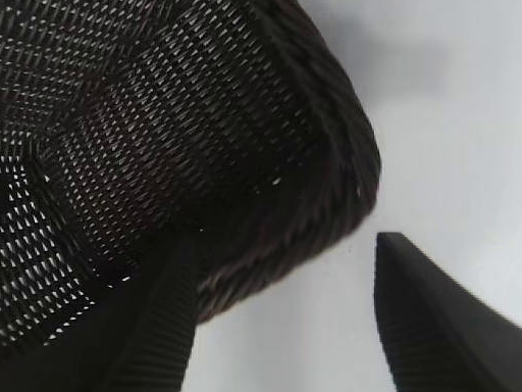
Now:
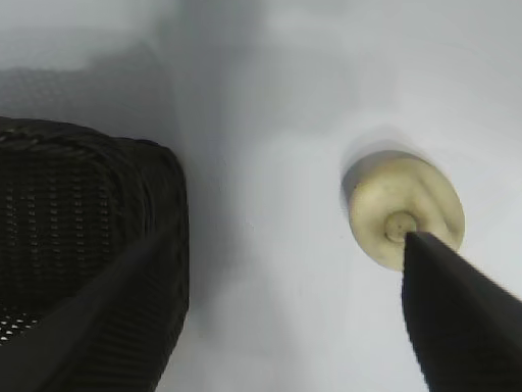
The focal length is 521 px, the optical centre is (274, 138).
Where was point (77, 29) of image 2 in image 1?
[364, 52]
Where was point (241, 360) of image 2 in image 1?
out of view
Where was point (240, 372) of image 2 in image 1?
out of view
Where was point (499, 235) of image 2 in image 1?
out of view
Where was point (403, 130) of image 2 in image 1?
out of view
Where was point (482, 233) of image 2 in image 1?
out of view
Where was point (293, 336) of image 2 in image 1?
out of view
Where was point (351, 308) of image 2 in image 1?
out of view
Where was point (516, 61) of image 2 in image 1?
out of view
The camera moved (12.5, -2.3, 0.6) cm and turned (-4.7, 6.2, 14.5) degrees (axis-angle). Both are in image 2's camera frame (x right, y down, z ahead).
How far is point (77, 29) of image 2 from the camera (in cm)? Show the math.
Match in image 1: (364, 52)
Lens distortion: small
Without the rotation = (364, 52) rotated by (4.7, -6.2, -14.5) degrees = (279, -4)
Parallax in x = 279 - 77 = 202 px
Pixels from centre = 279 - 274 = 5 px
Depth = (focal length * move right - pixels from centre * move ahead) / parallax = (521 * 12.5 - 5 * 0.6) / 202 = (6512.5 - 3) / 202 = 6509.5 / 202 = 32.2 cm
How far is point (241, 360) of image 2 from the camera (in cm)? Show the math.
Match in image 1: out of view, so can't triangulate
Depth: about 34.2 cm
